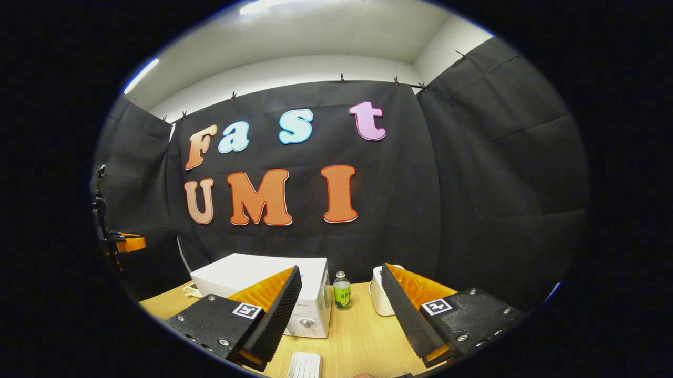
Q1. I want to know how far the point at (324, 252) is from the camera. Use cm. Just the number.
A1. 75.6

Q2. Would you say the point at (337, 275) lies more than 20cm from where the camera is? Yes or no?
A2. yes

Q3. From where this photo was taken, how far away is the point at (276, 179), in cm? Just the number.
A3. 77.4

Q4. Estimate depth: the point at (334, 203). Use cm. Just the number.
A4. 77.8

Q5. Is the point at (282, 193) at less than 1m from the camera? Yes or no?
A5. yes

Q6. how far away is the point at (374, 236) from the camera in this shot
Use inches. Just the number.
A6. 30.4

